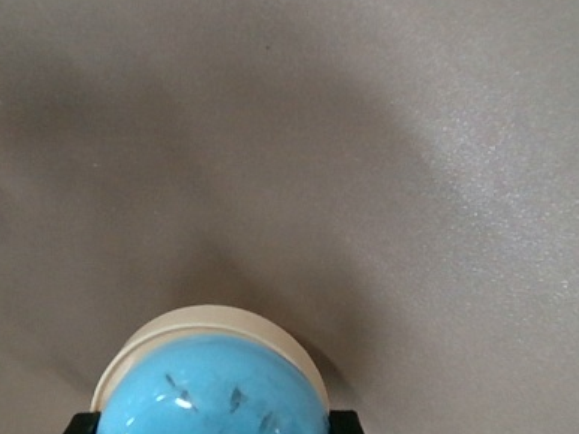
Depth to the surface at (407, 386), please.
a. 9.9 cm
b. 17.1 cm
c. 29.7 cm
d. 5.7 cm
b.
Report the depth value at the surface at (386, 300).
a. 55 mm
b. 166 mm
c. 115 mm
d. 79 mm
b.
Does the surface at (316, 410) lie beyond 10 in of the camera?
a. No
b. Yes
a.
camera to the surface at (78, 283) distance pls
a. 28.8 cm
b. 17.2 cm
b.
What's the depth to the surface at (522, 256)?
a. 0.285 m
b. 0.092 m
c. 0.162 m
c.
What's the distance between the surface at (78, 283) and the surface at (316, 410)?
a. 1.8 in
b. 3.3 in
b.
